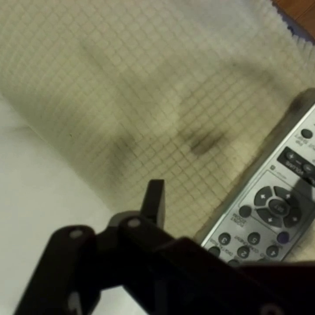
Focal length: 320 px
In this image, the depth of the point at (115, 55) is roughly 0.206 meters.
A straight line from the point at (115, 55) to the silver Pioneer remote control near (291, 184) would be 0.134 meters long.
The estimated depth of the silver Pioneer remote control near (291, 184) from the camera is 0.180 meters.
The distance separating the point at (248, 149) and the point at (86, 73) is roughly 0.115 meters.
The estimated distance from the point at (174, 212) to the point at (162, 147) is 0.047 meters.
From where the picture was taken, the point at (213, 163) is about 0.203 meters away.
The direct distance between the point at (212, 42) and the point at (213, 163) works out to 0.077 meters.
